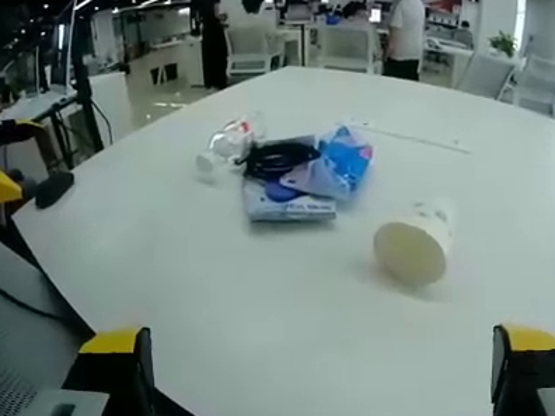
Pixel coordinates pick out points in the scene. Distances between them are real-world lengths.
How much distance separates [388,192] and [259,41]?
302.8 cm

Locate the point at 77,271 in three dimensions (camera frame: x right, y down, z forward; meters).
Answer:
(-0.256, 0.079, 0.307)

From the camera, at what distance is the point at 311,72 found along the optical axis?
1.079 m

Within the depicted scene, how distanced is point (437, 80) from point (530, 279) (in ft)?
12.667

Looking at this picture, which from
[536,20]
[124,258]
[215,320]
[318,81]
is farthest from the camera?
[536,20]

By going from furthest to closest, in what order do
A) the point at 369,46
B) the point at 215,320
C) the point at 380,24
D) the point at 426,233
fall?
1. the point at 380,24
2. the point at 369,46
3. the point at 215,320
4. the point at 426,233

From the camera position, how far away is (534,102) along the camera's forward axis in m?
1.607

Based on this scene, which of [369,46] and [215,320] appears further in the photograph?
[369,46]

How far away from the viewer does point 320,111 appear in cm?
68.2

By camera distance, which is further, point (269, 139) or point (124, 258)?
point (269, 139)

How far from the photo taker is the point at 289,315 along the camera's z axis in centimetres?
25.3

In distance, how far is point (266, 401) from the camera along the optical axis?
0.189 meters

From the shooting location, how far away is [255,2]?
271.3 centimetres

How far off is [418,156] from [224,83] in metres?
3.677

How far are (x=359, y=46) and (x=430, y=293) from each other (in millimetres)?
2505

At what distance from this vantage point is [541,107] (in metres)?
1.588

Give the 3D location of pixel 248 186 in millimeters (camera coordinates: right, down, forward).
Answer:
(-41, -29, 416)

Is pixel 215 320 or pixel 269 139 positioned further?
pixel 269 139

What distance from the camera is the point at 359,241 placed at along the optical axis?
1.057ft

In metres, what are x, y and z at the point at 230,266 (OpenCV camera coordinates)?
(-0.050, 0.062, 0.307)

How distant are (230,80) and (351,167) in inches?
117.68

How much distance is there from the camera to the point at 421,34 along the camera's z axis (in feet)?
7.007

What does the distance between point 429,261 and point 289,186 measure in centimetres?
20.9
